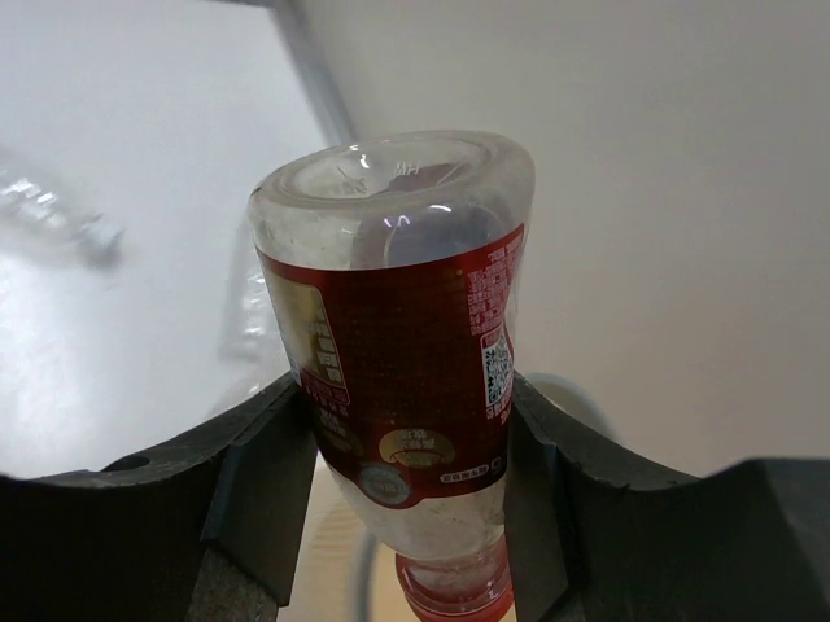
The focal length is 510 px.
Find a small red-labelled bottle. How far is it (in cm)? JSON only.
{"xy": [396, 351], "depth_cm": 9.4}
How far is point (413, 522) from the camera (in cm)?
12.2
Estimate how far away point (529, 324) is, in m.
0.58
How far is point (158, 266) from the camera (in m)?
0.54
